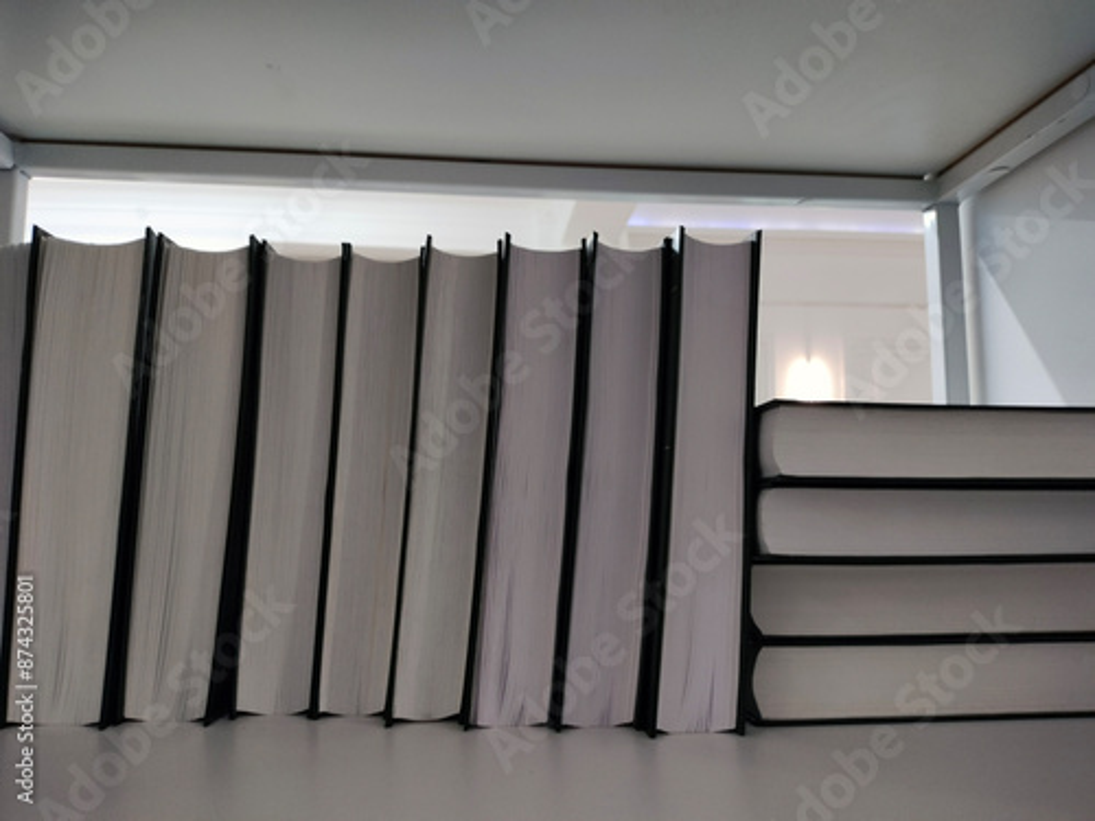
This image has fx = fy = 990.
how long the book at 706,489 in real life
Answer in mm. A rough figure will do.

205

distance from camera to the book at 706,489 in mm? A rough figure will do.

420

